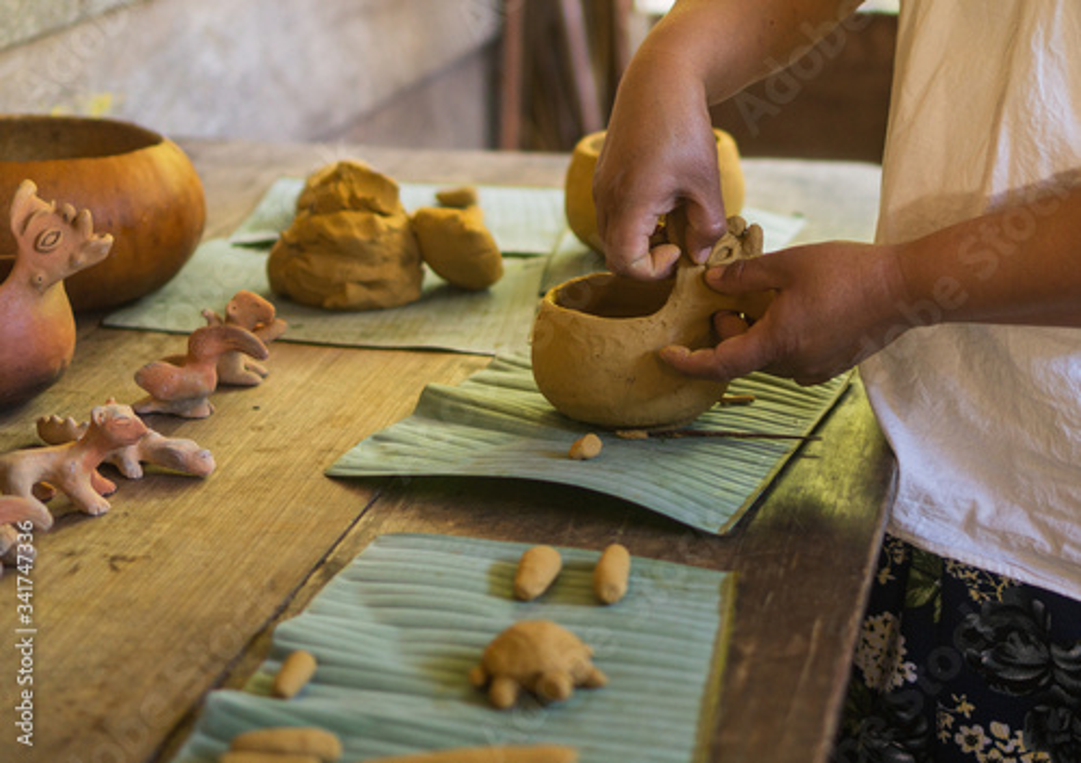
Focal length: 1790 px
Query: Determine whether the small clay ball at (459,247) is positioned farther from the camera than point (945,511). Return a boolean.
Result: true
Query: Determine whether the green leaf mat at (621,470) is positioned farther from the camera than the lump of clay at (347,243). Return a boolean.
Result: false
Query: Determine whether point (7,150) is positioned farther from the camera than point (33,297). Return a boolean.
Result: true
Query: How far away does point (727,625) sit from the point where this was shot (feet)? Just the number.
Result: 3.6
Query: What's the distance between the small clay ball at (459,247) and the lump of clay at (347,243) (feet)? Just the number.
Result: 0.3
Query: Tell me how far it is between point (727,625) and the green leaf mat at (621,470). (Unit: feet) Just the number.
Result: 0.6
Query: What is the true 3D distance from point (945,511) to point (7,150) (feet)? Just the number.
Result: 3.0
